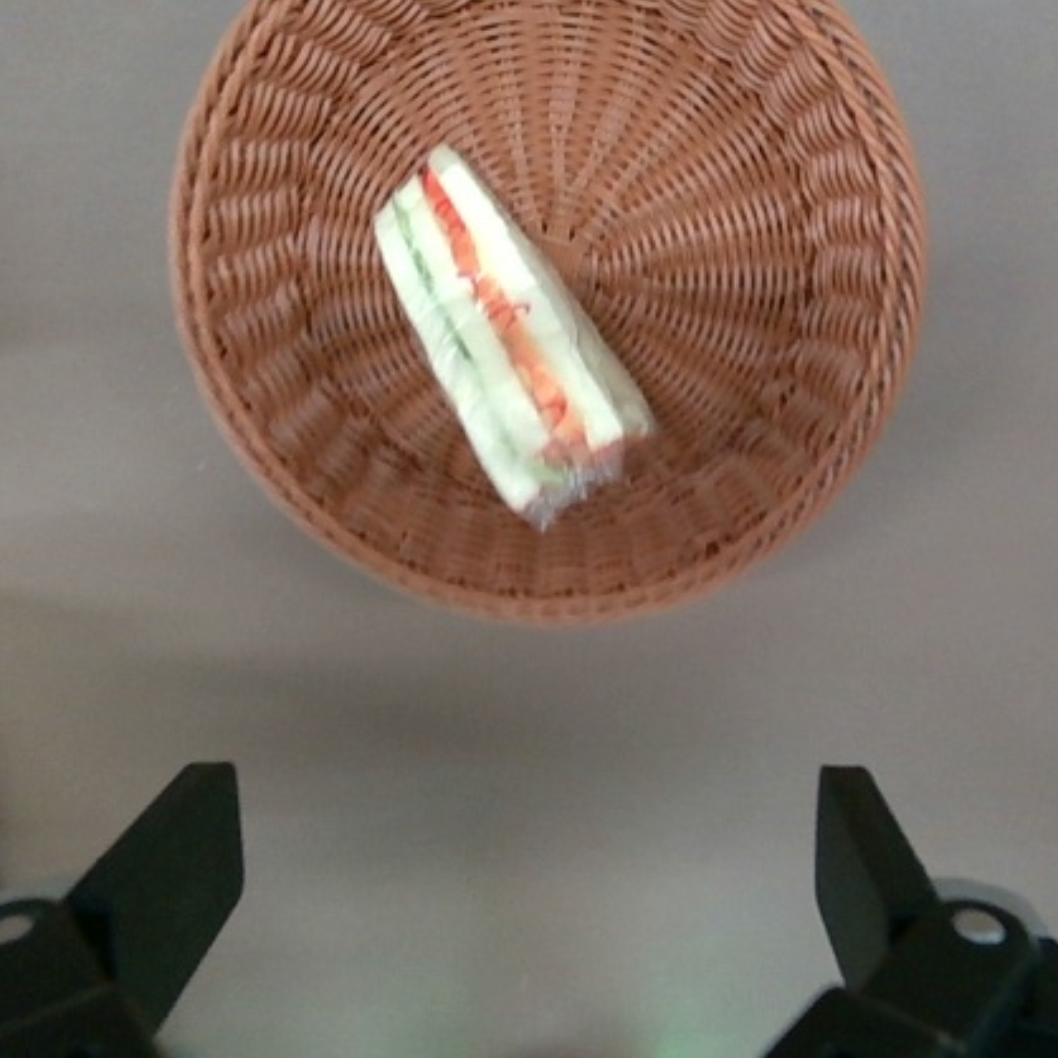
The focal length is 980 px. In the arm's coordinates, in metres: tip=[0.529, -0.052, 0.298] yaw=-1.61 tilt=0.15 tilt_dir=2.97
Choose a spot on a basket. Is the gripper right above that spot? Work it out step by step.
Basket: at (277, 148)
Where the gripper would land: (580, 457)
Offset right in the picture ≈ -0.123 m
Offset up in the picture ≈ 0.100 m
Picture right, in the arm's axes = (cos(yaw), sin(yaw)) = (cos(-1.61), sin(-1.61)) = (-0.039, -0.999)
Picture up, in the arm's axes = (-sin(yaw), cos(yaw)) = (0.999, -0.039)
Move = offset right × picture right + offset up × picture up = -0.123 × (-0.039, -0.999) + 0.100 × (0.999, -0.039) = (0.105, 0.119) m
Target = tip + move = (0.529, -0.052) + (0.105, 0.119) = (0.634, 0.067) m
Length of the move = √(0.105² + 0.119²) = 0.159 m
Lined up (within 0.02 m)? 0.159 ≥ 0.02, so no
